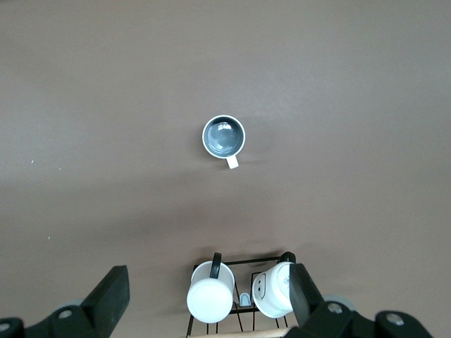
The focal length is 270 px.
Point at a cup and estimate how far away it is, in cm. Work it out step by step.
Position in the image: (223, 135)
Opposite edges: (202, 134), (242, 145)
Apparent size = √((242 − 202)² + (145 − 134)²) = 41 px
Real size ≈ 8.3 cm
Distance = focal length × real size / apparent size = 270 × 8.3 / 41 = 54.7 cm
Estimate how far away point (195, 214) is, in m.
0.638
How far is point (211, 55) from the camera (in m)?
0.586
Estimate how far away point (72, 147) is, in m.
0.616
